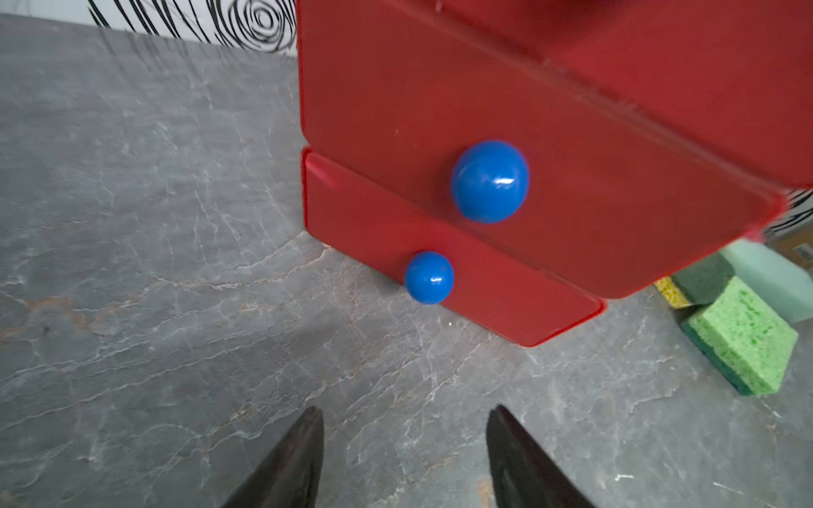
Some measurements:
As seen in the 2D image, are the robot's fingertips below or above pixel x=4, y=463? The robot's fingertips appear above pixel x=4, y=463 in the 2D image.
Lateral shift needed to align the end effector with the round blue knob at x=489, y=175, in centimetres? 3.2 centimetres to the right, more or less.
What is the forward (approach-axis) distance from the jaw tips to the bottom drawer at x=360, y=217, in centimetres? Looks like 10.6 centimetres.
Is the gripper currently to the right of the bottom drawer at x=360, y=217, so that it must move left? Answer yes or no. Yes.
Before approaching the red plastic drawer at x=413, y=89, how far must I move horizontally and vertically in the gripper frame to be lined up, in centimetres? In gripper coordinates, pointing the fingers straight at the red plastic drawer at x=413, y=89 calls for a shift of 0.4 centimetres to the right and 9.2 centimetres up.
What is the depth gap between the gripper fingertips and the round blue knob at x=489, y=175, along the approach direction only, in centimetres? Looks like 4.6 centimetres.
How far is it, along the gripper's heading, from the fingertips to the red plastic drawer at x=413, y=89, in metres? The red plastic drawer at x=413, y=89 is 0.064 metres ahead.
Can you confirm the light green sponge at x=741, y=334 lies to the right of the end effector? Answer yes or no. Yes.
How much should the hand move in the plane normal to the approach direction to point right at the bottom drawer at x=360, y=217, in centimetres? To line the gripper up with the bottom drawer at x=360, y=217 in its own frame, it should move 2.7 centimetres to the left and 2.8 centimetres up.
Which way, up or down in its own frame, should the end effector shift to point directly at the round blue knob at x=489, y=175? In the gripper frame, the vertical direction toward the round blue knob at x=489, y=175 is up.
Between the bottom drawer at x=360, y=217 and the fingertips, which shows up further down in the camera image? In the camera image, the fingertips appear further down.
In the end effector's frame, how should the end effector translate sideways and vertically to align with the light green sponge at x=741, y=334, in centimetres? The gripper should go 31.1 centimetres to the right and 9.0 centimetres down.
